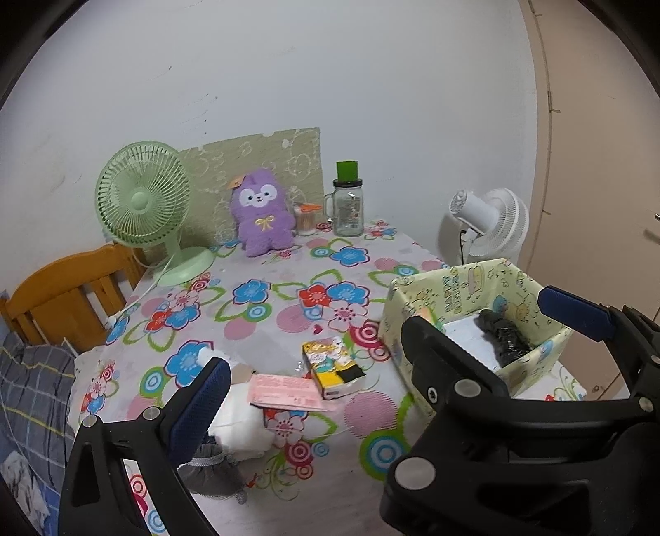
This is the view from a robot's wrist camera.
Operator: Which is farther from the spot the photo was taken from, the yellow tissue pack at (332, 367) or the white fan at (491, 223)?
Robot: the white fan
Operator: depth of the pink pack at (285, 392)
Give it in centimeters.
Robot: 25.0 cm
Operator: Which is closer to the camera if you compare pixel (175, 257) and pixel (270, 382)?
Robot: pixel (270, 382)
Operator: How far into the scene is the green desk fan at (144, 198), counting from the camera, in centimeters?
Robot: 34.8 cm
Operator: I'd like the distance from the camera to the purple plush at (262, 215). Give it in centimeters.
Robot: 55.2 cm
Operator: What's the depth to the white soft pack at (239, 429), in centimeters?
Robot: 21.2 cm
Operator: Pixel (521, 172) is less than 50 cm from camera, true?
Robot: no
